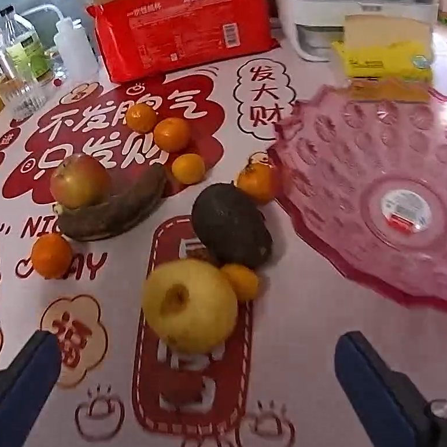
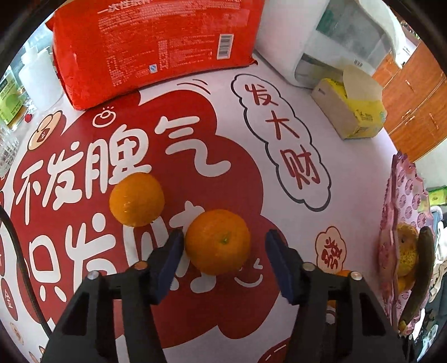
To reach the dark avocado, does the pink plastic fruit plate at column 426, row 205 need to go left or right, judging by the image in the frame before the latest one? left
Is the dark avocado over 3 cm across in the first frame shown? Yes
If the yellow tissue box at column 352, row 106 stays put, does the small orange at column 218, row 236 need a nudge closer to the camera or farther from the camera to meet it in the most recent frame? farther
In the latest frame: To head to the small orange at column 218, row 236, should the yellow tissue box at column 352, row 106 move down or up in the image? down
